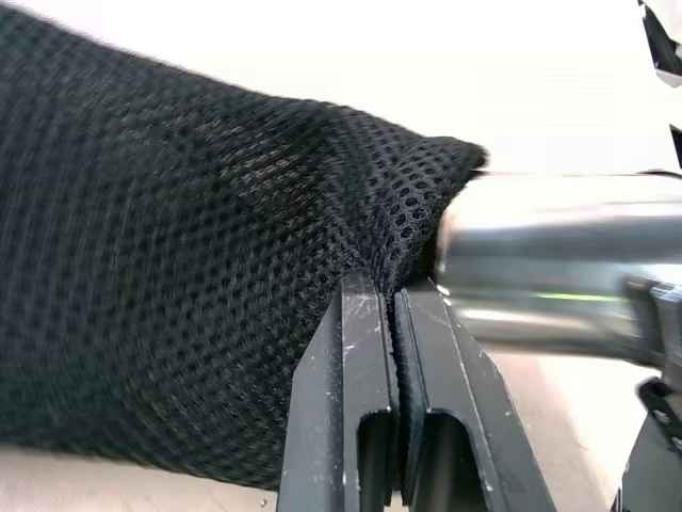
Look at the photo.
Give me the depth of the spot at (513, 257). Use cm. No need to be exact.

Roughly 8 cm.

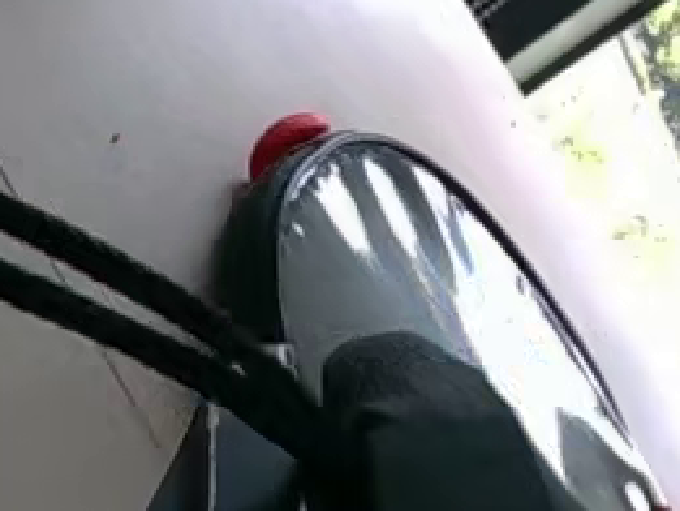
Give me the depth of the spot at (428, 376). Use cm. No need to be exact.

Roughly 8 cm.

